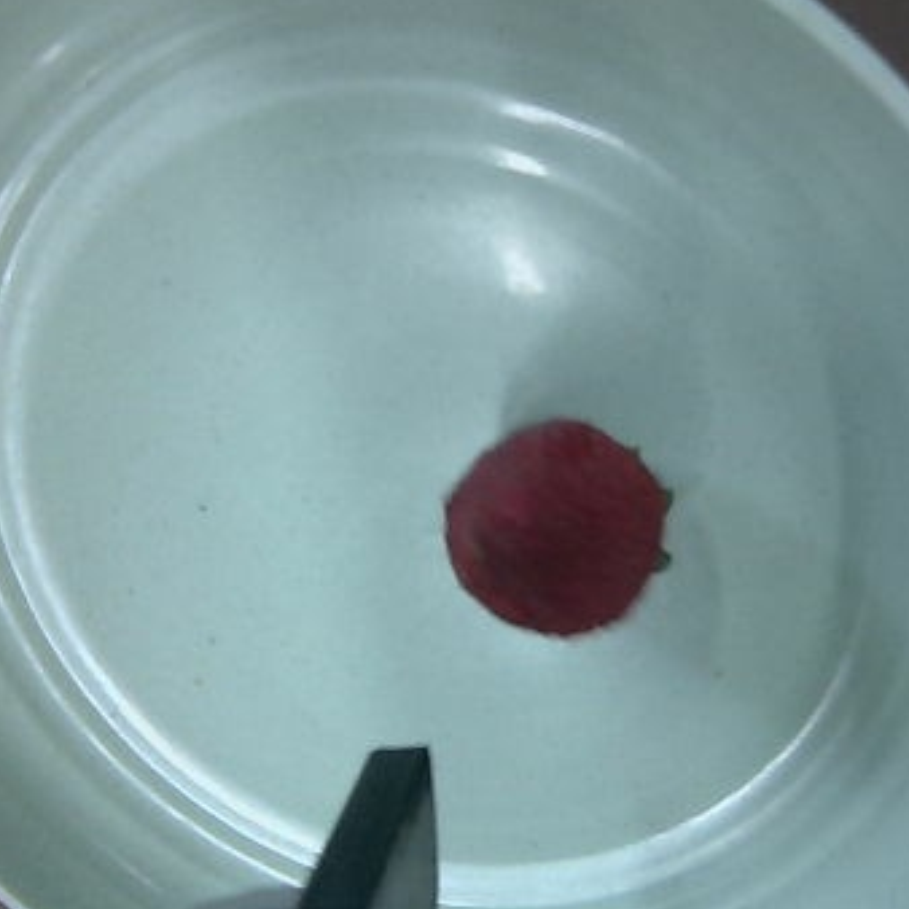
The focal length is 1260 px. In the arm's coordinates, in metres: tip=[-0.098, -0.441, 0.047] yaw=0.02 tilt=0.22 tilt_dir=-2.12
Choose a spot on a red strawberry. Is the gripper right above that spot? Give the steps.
Red strawberry: at (555, 520)
Where the gripper would land: (755, 642)
Error right in the image: about -0.028 m
Error up in the image: about 0.025 m
Image right, in the arm's axes = (cos(yaw), sin(yaw)) = (cos(0.02), sin(0.02)) = (1.000, 0.020)
Image up, in the arm's axes = (-sin(yaw), cos(yaw)) = (-0.020, 1.000)
Move = error right * image right + error up * image up = -0.028 * (1.000, 0.020) + 0.025 * (-0.020, 1.000) = (-0.029, 0.024) m
Goal = tip + move = (-0.098, -0.441) + (-0.029, 0.024) = (-0.127, -0.417) m
Length of the move = sqrt((-0.029)^2 + 0.024^2) = 0.038 m
Lined up (within 0.02 m)? 0.038 >= 0.02, so no
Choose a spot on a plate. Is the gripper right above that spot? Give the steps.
Plate: at (243, 189)
Where the gripper would land: (755, 642)
Error right in the image: about -0.073 m
Error up in the image: about 0.070 m
Image right, in the arm's axes = (cos(yaw), sin(yaw)) = (cos(0.02), sin(0.02)) = (1.000, 0.020)
Image up, in the arm's axes = (-sin(yaw), cos(yaw)) = (-0.020, 1.000)
Move = error right * image right + error up * image up = -0.073 * (1.000, 0.020) + 0.070 * (-0.020, 1.000) = (-0.074, 0.069) m
Goal = tip + move = (-0.098, -0.441) + (-0.074, 0.069) = (-0.172, -0.372) m
Length of the move = sqrt((-0.074)^2 + 0.069^2) = 0.101 m
Lined up (within 0.02 m)? 0.101 >= 0.02, so no
